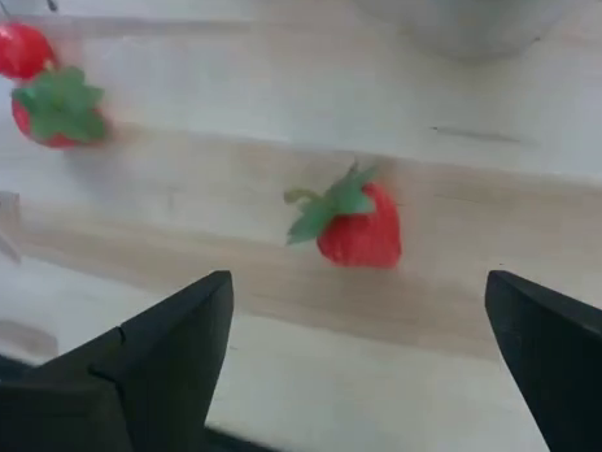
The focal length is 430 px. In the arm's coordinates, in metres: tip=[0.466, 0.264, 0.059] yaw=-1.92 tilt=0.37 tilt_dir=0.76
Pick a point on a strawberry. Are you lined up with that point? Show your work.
Strawberry: at (358, 225)
Spot straight below the gripper: (408, 238)
Error right in the image ≈ -0.013 m
Error up in the image ≈ 0.009 m
Image right, in the arm's axes = (cos(yaw), sin(yaw)) = (cos(-1.92), sin(-1.92)) = (-0.342, -0.940)
Image up, in the arm's axes = (-sin(yaw), cos(yaw)) = (0.940, -0.342)
Move = error right × image right + error up × image up = -0.013 × (-0.342, -0.940) + 0.009 × (0.940, -0.342) = (0.013, 0.009) m
Goal = tip + move = (0.466, 0.264) + (0.013, 0.009) = (0.479, 0.273) m
Length of the move = √(0.013² + 0.009²) = 0.016 m
Lined up (within 0.02 m)? 0.016 < 0.02, so yes
